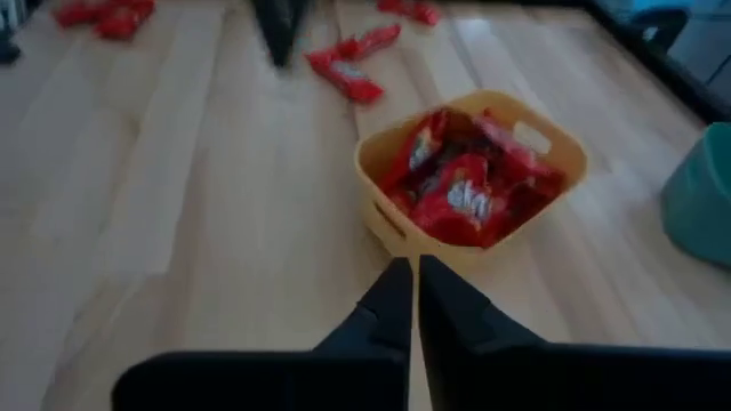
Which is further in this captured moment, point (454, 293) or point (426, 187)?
point (426, 187)

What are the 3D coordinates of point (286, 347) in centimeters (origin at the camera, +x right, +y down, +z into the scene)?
(-4.8, 8.1, 21.4)

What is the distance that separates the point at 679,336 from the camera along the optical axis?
242mm

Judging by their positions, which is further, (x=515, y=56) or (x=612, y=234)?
(x=515, y=56)

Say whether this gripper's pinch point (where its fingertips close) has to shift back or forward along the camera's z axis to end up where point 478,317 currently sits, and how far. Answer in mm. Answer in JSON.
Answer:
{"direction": "back", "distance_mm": 41}

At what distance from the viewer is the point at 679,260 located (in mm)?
281

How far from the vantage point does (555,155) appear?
0.900 ft

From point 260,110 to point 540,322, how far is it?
285 millimetres

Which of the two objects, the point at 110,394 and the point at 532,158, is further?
the point at 532,158

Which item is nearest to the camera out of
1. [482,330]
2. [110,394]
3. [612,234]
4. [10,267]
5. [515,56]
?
[482,330]

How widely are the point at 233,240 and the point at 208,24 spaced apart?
1.007 ft

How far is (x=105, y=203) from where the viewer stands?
0.857 ft

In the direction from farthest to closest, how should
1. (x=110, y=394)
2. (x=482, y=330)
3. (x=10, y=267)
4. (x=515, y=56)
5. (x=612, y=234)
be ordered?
(x=515, y=56) → (x=612, y=234) → (x=10, y=267) → (x=110, y=394) → (x=482, y=330)

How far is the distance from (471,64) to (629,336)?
1.044ft

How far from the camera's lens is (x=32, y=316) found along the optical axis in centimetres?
20.9

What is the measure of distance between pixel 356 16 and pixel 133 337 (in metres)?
0.431

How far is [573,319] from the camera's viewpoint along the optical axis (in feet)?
0.795

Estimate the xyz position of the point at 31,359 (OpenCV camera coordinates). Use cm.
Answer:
(-17.9, 8.0, 19.6)

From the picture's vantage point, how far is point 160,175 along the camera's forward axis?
0.282 m

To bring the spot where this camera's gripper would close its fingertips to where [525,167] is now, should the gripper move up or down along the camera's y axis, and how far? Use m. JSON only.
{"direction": "up", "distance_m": 0.045}

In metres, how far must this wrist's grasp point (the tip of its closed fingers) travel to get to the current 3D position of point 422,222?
0.120

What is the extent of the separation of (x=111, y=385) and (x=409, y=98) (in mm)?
325

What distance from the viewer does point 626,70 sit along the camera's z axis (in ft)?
1.511

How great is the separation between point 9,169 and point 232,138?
0.519ft

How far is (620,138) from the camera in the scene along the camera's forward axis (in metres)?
0.371

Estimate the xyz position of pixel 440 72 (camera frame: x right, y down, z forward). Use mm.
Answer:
(79, -150, 413)

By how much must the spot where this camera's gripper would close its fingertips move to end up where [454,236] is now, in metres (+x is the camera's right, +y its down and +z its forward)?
(0.042, -0.001, 0.119)
